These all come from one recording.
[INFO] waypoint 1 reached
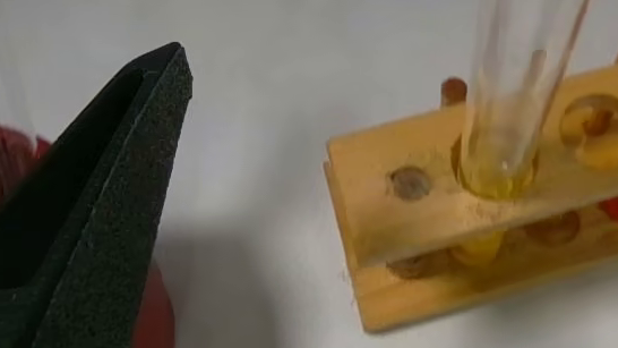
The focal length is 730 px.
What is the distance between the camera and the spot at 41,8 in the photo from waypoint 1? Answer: about 35.0 cm
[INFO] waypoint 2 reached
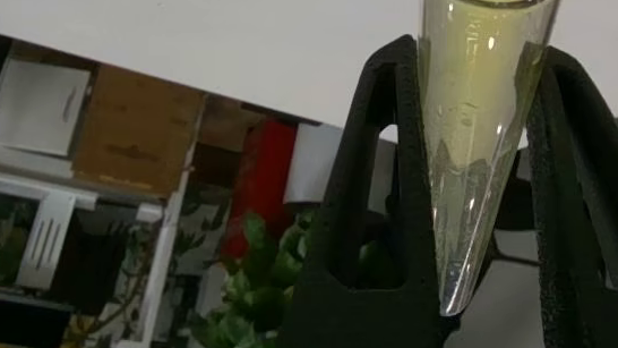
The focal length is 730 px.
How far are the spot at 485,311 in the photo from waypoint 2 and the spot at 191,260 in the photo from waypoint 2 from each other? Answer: about 169.1 cm
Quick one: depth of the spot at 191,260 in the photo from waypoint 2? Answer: about 377.5 cm
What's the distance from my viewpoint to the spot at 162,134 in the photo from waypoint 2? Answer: about 248.8 cm
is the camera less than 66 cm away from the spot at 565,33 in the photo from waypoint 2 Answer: yes
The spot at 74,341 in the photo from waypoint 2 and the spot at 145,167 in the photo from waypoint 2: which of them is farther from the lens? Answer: the spot at 74,341 in the photo from waypoint 2
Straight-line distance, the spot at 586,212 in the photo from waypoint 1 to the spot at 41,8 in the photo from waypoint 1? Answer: about 25.8 cm
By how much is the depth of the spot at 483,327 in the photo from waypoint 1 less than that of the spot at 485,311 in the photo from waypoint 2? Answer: 230.0 cm
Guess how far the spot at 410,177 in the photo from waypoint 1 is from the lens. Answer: about 19.5 cm
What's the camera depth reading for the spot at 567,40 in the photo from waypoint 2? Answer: about 31.1 cm
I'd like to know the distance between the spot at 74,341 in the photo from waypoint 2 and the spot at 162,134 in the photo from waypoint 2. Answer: about 92.2 cm
